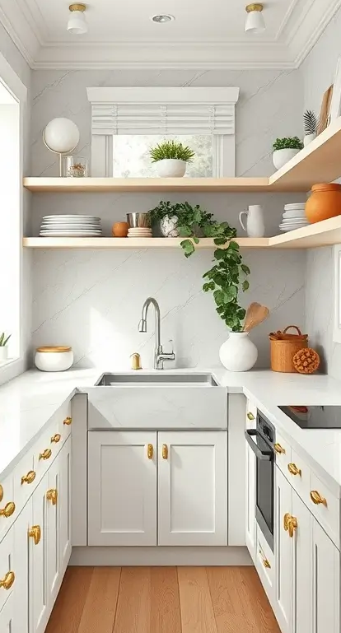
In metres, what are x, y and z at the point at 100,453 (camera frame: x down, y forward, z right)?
(0.64, 3.16, -0.33)

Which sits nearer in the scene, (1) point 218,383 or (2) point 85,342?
(1) point 218,383

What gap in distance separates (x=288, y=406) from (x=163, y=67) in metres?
2.21

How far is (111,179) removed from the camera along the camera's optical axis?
3517 millimetres

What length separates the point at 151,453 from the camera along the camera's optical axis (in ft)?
10.3

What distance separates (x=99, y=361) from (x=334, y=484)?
2423 mm

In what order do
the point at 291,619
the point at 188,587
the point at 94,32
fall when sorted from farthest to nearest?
the point at 94,32
the point at 188,587
the point at 291,619

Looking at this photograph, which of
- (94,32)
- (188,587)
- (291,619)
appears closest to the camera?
(291,619)

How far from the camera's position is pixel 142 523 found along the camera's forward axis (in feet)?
10.4

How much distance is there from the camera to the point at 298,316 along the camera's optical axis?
3.88 m

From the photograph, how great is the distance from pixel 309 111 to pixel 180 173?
76cm

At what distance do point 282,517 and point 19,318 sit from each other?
5.93ft

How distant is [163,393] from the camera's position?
3150mm

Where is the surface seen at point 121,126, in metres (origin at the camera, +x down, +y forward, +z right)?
(-1.08, 3.81, -0.28)

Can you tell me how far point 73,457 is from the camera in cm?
316

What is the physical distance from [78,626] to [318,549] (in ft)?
4.04

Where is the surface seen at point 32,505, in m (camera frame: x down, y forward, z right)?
(0.61, 2.18, -0.45)

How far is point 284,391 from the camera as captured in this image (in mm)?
2966

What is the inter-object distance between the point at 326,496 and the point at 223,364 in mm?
1956

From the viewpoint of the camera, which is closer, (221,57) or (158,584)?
(158,584)

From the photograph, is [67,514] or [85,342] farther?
[85,342]

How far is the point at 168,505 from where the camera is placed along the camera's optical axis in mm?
3156

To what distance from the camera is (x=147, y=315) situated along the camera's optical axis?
3.87m
